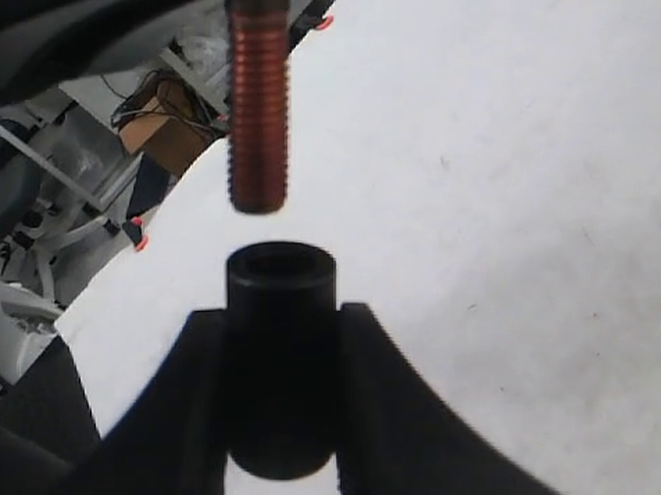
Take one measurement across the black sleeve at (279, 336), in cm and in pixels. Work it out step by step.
True size ~ 3.6 cm
Opposite edges: (279, 241), (279, 479)
Apparent size = 479 - 241 = 238 px
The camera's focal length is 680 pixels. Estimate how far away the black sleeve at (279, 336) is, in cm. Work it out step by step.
Distance = focal length * true size / apparent size = 680 * 3.6 / 238 = 10.3 cm
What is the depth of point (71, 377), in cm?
64.3
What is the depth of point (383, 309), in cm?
42.3
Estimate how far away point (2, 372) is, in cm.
110.1
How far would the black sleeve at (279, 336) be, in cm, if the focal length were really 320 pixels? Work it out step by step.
Distance = focal length * true size / apparent size = 320 * 3.6 / 238 = 4.8 cm
